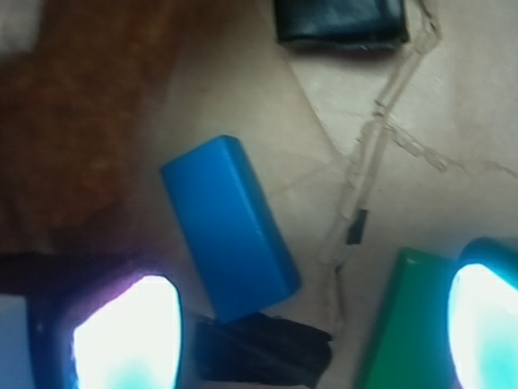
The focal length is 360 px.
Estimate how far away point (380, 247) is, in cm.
13.7
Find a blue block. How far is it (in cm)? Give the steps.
Pixel: (240, 255)
Edges: (197, 149), (263, 307)
Apparent size = √((263 - 197)² + (307 - 149)²) = 171 px
Actual size ≈ 6.2 cm
Depth = focal length · actual size / apparent size = 360 · 6.2 / 171 = 13.1 cm
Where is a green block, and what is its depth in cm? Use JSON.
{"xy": [408, 366], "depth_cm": 12.3}
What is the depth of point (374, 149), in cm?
13.8
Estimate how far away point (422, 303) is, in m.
0.12
